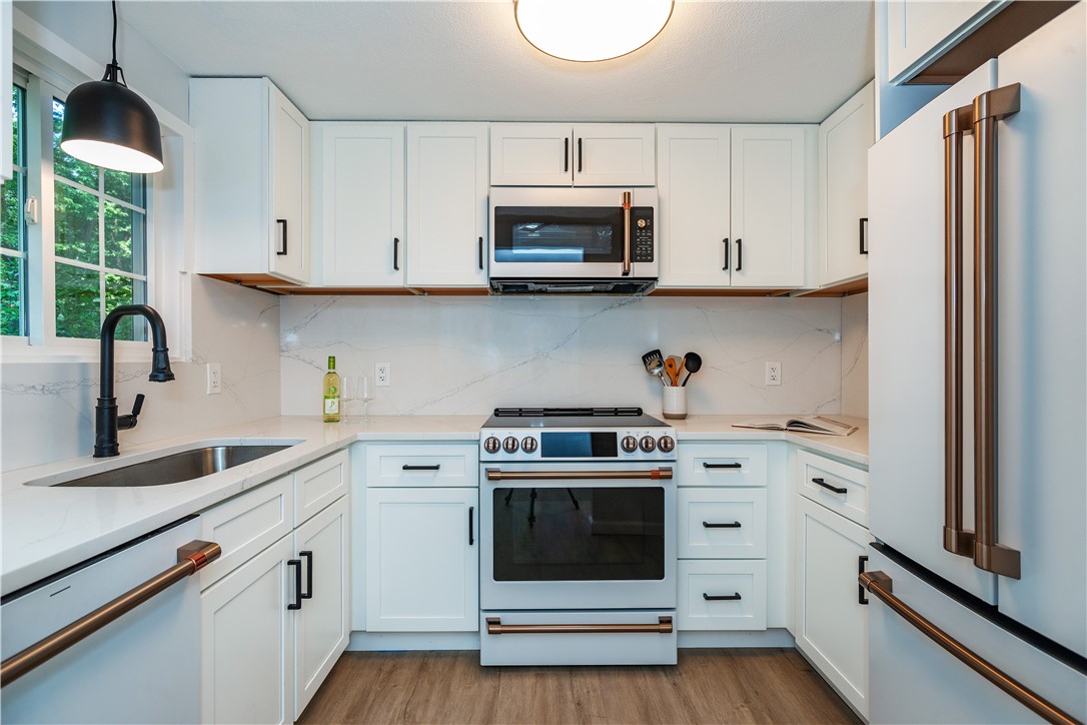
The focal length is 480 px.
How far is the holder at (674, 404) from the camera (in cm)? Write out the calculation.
Edge pixels: (674, 385), (674, 419)
Actual size ≈ 16.7 cm
Size in the image = 419 − 385 = 34 px
Distance from the camera = focal length × actual size ÷ size in the image = 480 × 16.7 ÷ 34 = 235.8 cm
